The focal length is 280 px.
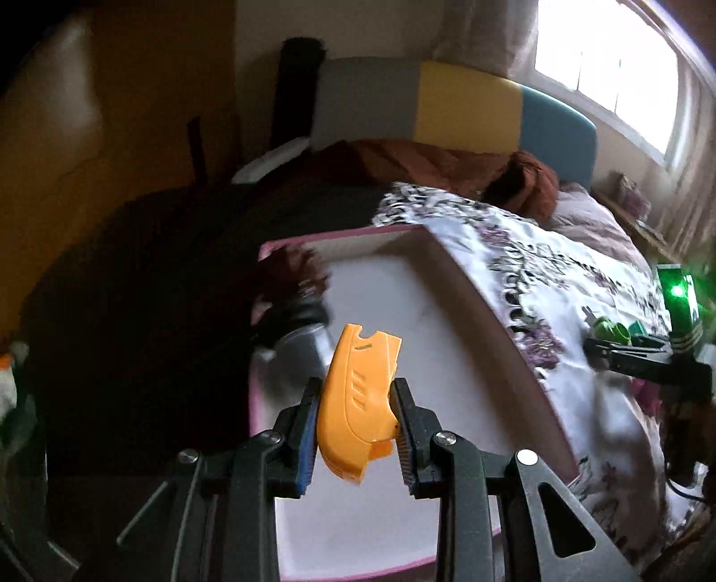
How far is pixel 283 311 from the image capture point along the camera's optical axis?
6.98 inches

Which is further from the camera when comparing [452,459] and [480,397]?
[480,397]

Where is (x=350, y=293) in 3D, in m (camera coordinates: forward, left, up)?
(0.259, 0.005, 0.018)

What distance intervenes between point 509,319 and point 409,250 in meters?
0.137

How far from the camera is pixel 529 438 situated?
0.517 feet

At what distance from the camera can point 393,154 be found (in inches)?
26.07

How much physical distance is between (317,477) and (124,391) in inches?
7.27

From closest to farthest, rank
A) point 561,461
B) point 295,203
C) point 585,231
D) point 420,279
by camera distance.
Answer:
point 561,461
point 420,279
point 295,203
point 585,231

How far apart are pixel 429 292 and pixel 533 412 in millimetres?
151

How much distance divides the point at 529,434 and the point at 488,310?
0.351 ft

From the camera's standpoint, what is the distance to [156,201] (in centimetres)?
45.5

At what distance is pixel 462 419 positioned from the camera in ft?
0.570

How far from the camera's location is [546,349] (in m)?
0.218

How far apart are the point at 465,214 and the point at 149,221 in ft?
1.874

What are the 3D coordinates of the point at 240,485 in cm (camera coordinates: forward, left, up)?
(5.3, 2.8, -4.2)

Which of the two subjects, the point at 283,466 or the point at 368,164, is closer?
the point at 283,466

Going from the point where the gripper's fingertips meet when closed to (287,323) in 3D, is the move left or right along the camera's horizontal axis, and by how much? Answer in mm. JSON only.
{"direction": "left", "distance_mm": 44}

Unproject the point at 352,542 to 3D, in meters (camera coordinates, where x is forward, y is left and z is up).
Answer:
(0.117, 0.002, -0.132)

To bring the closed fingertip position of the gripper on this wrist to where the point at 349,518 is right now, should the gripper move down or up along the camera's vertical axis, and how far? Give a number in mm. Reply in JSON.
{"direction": "down", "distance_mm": 86}

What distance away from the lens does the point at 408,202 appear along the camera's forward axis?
40.3 cm

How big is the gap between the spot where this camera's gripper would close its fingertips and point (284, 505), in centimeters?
9.1

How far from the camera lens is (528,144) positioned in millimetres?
689

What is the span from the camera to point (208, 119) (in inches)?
33.04

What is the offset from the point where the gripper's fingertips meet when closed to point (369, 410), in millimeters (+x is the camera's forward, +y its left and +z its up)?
(-35, -5, -1)

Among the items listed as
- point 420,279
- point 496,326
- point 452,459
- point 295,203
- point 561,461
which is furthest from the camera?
point 295,203

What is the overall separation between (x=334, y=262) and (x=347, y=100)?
0.829 m
